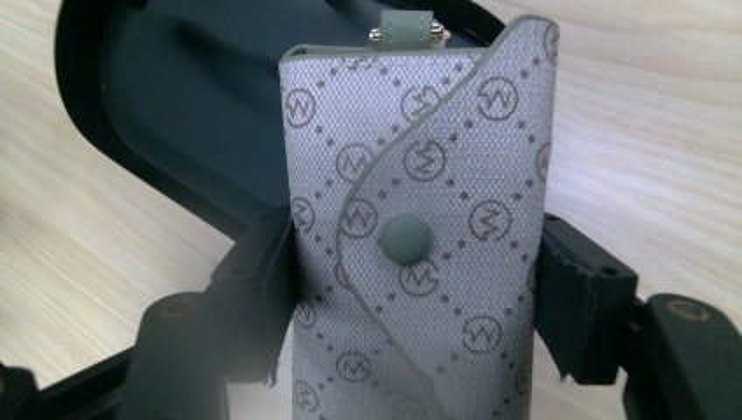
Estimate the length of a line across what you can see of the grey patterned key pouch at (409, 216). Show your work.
Real span ≈ 5.3 cm
Endpoints: (293, 216), (541, 216)
Span in pixels = 541 − 293 = 248 px
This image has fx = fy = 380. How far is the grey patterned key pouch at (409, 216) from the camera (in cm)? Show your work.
Distance from the camera = focal length × real span / span in pixels = 380 × 5.3 / 248 = 8.1 cm
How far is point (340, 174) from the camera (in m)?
0.078
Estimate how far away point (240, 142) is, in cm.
22.6
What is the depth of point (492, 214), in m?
0.076
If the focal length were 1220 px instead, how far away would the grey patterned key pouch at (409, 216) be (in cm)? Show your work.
Distance from the camera = focal length × real span / span in pixels = 1220 × 5.3 / 248 = 26.1 cm
